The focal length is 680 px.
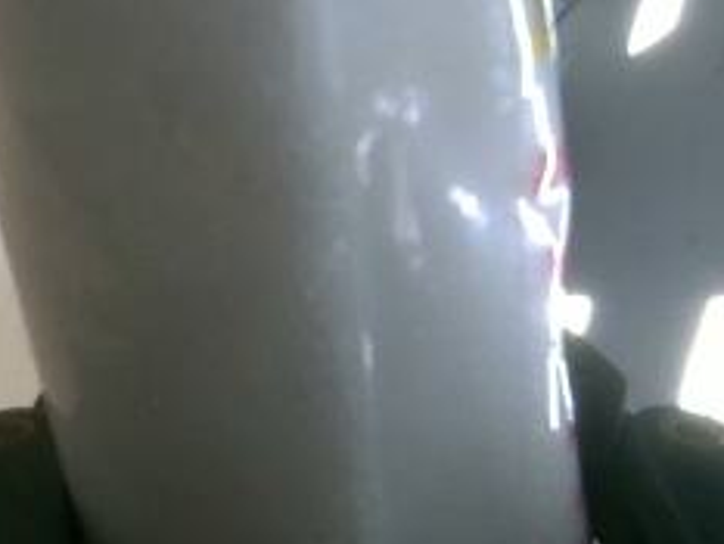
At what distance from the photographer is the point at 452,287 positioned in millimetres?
64

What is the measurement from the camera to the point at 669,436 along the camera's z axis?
7.9 cm

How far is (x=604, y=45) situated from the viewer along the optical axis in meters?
2.611

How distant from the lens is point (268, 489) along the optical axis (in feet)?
0.198

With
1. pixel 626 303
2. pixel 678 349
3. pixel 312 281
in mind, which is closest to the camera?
pixel 312 281

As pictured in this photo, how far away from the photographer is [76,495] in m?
0.064

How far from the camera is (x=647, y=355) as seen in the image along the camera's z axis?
2.278m

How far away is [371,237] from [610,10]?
2838mm

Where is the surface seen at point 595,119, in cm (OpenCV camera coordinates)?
(81.7, -54.7, 259.7)

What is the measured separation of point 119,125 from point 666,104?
8.542ft

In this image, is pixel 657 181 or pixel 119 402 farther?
pixel 657 181

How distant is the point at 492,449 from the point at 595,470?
17 mm

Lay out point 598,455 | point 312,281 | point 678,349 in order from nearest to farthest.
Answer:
point 312,281, point 598,455, point 678,349

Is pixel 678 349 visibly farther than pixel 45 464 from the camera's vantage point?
Yes

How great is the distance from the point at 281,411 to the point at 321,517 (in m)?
0.011

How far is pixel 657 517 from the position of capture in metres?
0.069

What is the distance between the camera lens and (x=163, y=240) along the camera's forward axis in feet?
0.183

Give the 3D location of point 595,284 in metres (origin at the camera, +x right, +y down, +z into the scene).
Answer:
(0.783, 0.043, 2.494)

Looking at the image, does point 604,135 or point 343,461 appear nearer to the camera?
point 343,461

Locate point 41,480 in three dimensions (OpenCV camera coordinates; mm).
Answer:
(-33, 22, 65)

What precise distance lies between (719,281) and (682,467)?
227.1 cm

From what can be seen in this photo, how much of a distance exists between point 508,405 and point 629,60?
2.732 metres

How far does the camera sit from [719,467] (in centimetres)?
7.6
